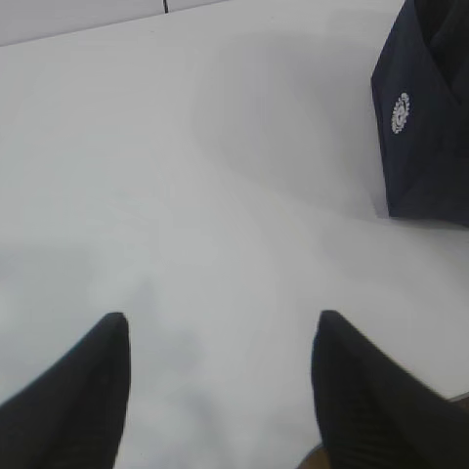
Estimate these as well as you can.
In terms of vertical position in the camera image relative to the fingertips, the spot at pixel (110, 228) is further up.
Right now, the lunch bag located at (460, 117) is 0.30 m from the gripper tips.
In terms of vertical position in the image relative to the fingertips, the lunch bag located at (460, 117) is further up.
